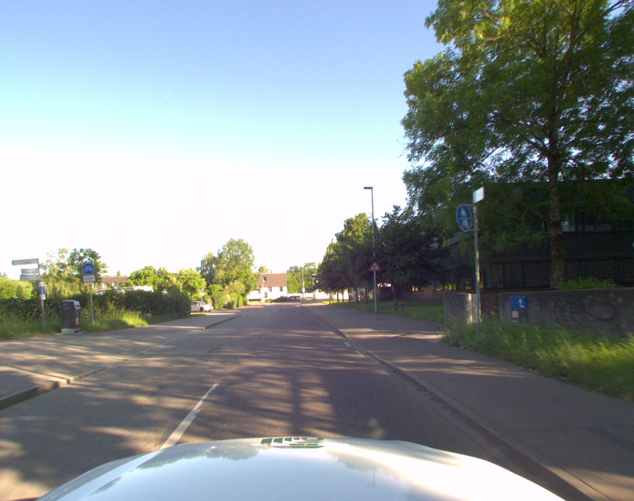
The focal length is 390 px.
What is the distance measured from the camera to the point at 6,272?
54182mm

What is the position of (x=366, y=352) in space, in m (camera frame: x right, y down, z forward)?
(1.21, 2.52, 9.64)

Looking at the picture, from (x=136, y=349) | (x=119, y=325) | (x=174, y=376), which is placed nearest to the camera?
(x=174, y=376)

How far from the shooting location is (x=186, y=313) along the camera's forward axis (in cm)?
3102

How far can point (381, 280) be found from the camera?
27760 mm

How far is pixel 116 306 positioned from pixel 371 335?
17.0 meters

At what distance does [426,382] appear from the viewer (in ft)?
19.5

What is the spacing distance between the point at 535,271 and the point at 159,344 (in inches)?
944

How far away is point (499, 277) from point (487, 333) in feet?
64.2

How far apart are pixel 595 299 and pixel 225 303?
164 feet

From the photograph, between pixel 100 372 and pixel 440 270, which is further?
pixel 440 270

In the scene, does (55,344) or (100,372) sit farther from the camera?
(55,344)

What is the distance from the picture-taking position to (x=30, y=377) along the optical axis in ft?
21.9

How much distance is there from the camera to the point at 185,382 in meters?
6.31

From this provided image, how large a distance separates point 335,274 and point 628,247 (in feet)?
81.9

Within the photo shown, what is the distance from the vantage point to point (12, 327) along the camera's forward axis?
15.4 metres

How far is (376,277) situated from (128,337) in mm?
17135

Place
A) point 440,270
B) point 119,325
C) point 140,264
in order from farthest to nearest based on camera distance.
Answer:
1. point 140,264
2. point 440,270
3. point 119,325

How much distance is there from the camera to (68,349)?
10.6 metres

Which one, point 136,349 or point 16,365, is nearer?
point 16,365

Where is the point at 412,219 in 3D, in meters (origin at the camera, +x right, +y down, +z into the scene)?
(6.33, -1.95, 27.13)

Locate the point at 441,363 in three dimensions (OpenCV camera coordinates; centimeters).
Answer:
(235, 214, 744)

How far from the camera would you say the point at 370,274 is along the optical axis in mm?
29331
